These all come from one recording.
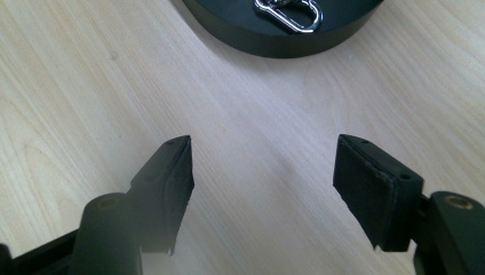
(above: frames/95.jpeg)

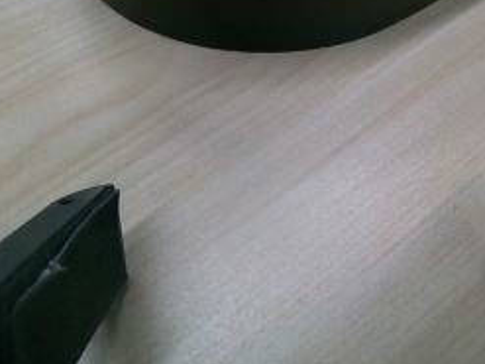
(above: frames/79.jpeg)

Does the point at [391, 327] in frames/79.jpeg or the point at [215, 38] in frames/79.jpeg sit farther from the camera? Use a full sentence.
Of the point at [391, 327] in frames/79.jpeg and the point at [215, 38] in frames/79.jpeg, the more remote from the camera is the point at [215, 38] in frames/79.jpeg.
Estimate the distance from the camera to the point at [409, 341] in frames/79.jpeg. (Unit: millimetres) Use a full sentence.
The estimated depth of the point at [409, 341] in frames/79.jpeg from the camera is 91 mm.
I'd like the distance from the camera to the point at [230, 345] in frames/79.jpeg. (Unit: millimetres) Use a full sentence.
In camera coordinates, the point at [230, 345] in frames/79.jpeg has a depth of 93 mm.
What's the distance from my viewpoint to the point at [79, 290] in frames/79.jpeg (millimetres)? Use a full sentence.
The point at [79, 290] in frames/79.jpeg is at a depth of 72 mm.
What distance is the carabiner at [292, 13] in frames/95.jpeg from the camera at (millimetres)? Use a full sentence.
In camera coordinates, the carabiner at [292, 13] in frames/95.jpeg has a depth of 171 mm.
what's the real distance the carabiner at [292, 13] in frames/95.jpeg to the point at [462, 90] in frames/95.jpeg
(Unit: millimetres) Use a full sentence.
The direct distance between the carabiner at [292, 13] in frames/95.jpeg and the point at [462, 90] in frames/95.jpeg works out to 124 mm.
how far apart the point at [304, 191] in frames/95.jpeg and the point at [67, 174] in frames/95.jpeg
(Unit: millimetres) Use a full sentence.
The segment joining the point at [304, 191] in frames/95.jpeg and the point at [67, 174] in frames/95.jpeg has a length of 153 mm.
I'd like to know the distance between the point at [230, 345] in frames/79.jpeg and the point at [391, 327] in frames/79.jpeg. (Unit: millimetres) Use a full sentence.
distance from the point at [230, 345] in frames/79.jpeg to the point at [391, 327] in frames/79.jpeg is roughly 36 mm
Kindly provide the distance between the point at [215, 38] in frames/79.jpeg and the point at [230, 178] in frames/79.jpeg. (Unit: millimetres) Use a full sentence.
The point at [215, 38] in frames/79.jpeg and the point at [230, 178] in frames/79.jpeg sit about 46 mm from each other.
